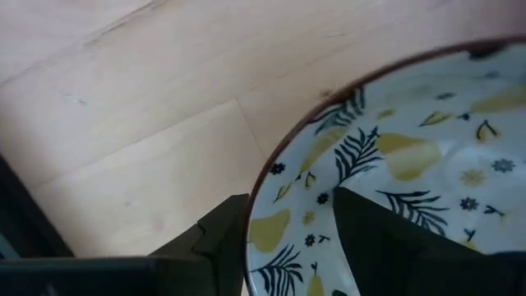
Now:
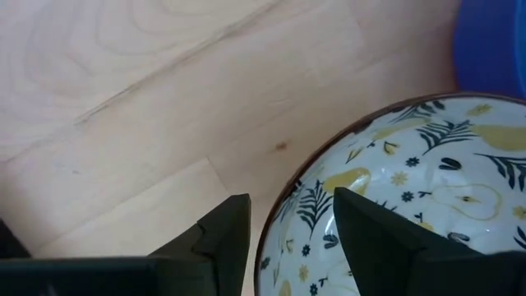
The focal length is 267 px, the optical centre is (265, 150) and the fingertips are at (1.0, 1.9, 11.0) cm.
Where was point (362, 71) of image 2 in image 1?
[438, 8]
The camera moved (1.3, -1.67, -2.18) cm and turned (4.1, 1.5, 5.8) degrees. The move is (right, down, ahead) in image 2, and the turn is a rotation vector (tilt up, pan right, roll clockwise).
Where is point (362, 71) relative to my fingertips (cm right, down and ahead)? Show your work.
Same point in image 1: (438, 8)
Lens distortion: small
Corrected for the turn = (438, 8) rotated by (-4.1, -1.5, -5.8) degrees = (409, 18)
Parallax in y = 18 - 71 = -53 px
Pixels from centre = 18 - 150 = -132 px
Depth = (focal length * move down - pixels from centre * move ahead) / parallax = (267 * (-1.67) - (-132) * (-2.18)) / (-53) = (-445.89 - 287.76) / (-53) = -733.65 / (-53) = 13.8 cm
Right of the camera = (x - centre x) * depth / focal length = (362 - 265) * 13.8 / 267 = 5.0 cm
Down from the camera = (y - centre y) * depth / focal length = (71 - 150) * 13.8 / 267 = -4.1 cm
Offset = (right, down, depth) - fingertips = (5.0, -4.1, 13.8) - (1.0, 1.9, 11.0) = (4.0, -6.0, 2.8) cm
Is that point where the fingertips would close? no
